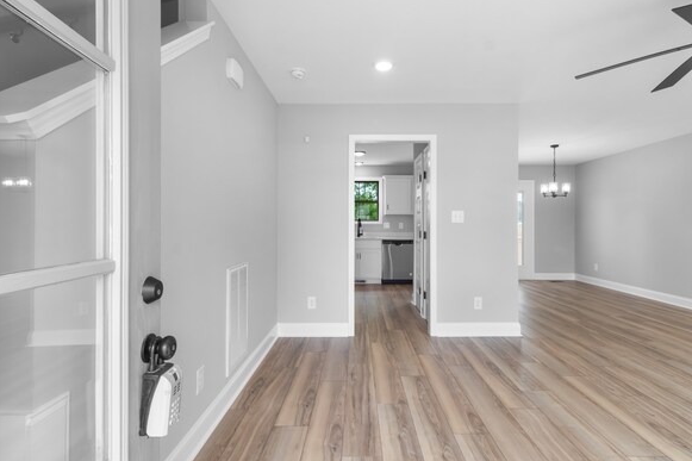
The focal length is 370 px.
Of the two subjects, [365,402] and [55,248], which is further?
[365,402]

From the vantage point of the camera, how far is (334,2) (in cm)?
212

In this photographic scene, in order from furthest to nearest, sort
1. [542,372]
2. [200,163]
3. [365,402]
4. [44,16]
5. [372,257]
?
[372,257] → [542,372] → [365,402] → [200,163] → [44,16]

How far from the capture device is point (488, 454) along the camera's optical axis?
1.71 metres

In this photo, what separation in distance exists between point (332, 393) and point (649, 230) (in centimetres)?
585

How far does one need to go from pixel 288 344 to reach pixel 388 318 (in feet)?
4.69

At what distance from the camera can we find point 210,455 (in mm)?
1709

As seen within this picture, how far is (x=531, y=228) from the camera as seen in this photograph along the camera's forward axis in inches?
295

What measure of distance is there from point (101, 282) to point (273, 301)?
2.93m

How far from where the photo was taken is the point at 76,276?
1.86 feet

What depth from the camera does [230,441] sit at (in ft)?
6.00

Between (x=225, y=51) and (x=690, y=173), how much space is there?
19.8ft

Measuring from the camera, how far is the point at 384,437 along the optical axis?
6.04 feet

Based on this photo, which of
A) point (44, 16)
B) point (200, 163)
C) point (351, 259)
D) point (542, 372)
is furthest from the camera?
point (351, 259)

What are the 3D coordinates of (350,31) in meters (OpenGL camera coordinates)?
(0.03, 1.29, -2.41)

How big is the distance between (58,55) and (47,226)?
0.88 ft

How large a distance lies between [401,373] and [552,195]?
5.53 meters

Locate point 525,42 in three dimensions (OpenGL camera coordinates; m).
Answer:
(1.25, 1.30, -2.56)

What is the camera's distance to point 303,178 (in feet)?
12.2

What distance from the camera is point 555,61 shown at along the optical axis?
9.40 ft

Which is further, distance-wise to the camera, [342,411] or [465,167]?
[465,167]

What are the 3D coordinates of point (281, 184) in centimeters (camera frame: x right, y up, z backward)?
(-65, 47, -370)
